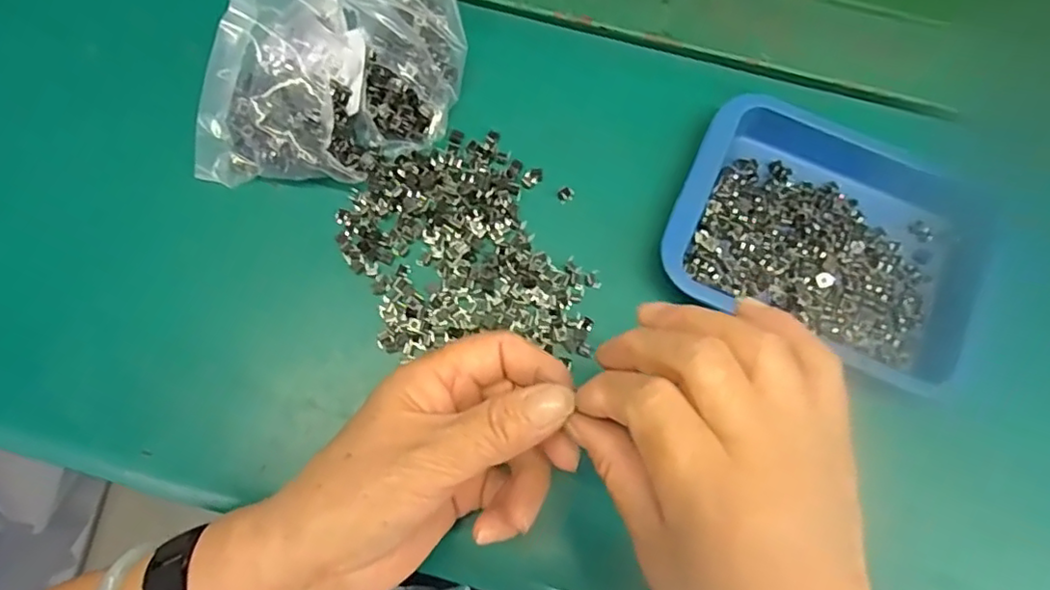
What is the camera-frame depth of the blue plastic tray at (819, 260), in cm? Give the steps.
Edge pixels: (681, 185), (975, 308)
Real size parallel to the image plane ~ 16.2 cm
Size in pixels = sqrt((975 - 681)**2 + (308 - 185)**2) = 319 px
Focal length ~ 620 px
Depth = focal length * real size / size in pixels = 620 * 16.2 / 319 = 31.5 cm
